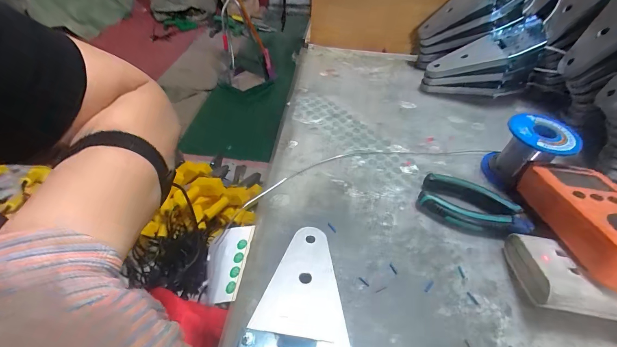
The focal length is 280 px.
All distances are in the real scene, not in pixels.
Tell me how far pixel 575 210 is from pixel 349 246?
0.180m

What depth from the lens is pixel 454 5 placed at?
0.443 meters

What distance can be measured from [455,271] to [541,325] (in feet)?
0.218

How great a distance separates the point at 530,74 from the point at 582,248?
0.969 ft

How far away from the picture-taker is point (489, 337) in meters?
0.211

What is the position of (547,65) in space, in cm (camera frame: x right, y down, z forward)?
(33.9, -15.3, 40.0)

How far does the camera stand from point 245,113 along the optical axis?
1677mm

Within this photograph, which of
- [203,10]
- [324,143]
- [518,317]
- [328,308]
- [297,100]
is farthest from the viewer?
[203,10]

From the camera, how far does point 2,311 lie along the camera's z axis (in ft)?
0.381

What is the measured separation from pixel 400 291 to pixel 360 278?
0.033m

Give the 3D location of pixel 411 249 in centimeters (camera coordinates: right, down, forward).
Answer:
(9.3, 6.9, 25.7)

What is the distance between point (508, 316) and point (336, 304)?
0.456 feet

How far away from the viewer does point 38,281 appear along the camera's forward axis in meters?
0.126

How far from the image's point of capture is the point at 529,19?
0.400m

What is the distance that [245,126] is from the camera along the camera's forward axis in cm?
171.7

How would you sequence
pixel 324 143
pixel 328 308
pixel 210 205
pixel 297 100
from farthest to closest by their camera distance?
pixel 210 205 > pixel 297 100 > pixel 324 143 > pixel 328 308

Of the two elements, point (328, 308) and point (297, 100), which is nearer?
point (328, 308)

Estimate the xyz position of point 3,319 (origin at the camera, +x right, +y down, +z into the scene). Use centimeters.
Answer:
(-12.4, 5.9, 11.5)

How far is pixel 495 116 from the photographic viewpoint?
40.1cm

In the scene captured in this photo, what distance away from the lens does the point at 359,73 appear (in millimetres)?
476

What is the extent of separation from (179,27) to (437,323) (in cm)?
280.8

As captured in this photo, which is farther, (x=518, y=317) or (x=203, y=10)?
(x=203, y=10)

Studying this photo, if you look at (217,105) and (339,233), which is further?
(217,105)
